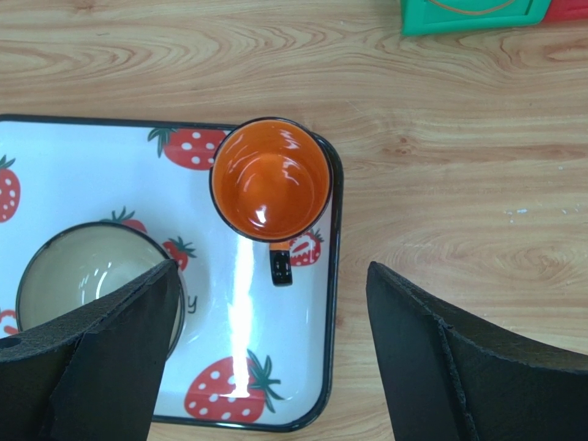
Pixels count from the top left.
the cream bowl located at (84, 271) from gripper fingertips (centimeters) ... 23.4
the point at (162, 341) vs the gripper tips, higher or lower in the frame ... lower
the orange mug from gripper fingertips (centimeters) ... 22.1
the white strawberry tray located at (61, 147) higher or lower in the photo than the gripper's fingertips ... higher
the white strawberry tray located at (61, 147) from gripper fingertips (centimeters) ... 31.7
